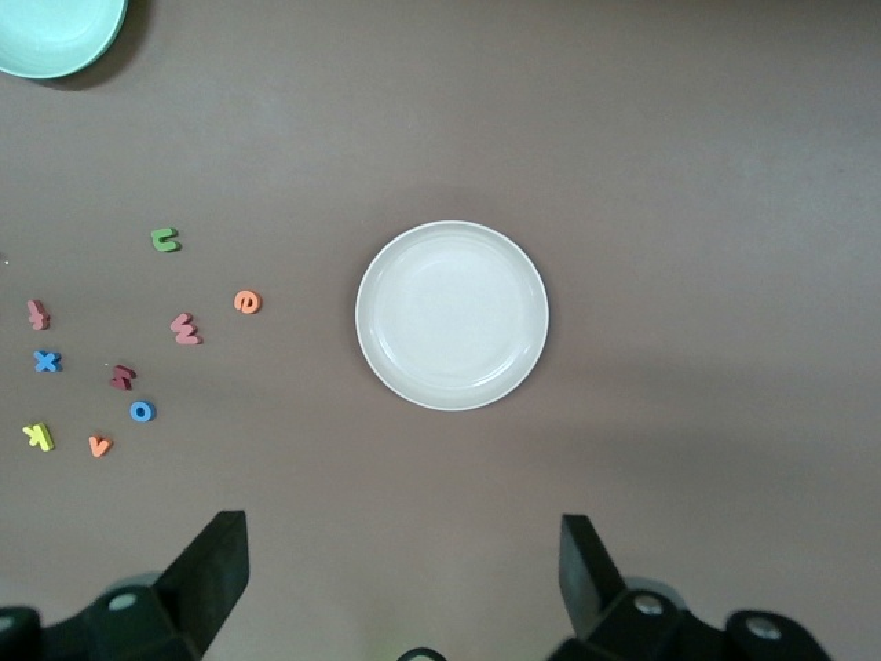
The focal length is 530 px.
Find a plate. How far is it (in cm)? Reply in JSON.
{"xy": [450, 306], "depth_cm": 56.4}
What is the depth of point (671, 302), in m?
0.554
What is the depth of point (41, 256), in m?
0.587
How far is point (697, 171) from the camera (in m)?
0.527
